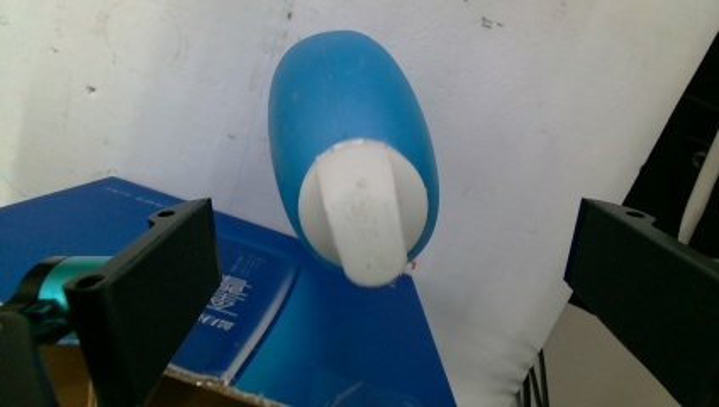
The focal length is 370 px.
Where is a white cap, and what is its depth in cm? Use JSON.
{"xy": [363, 192], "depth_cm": 8.5}
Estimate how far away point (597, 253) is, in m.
0.089
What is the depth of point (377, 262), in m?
0.085
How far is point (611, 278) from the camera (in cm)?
8.5
